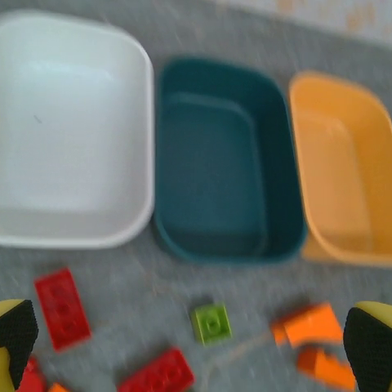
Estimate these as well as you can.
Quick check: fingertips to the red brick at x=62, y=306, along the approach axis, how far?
142 millimeters.
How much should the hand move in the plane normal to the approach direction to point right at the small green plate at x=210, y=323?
Right by 21 millimeters, down by 180 millimeters.
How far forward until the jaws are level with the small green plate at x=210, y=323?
164 millimeters.
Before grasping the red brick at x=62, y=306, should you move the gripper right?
No.
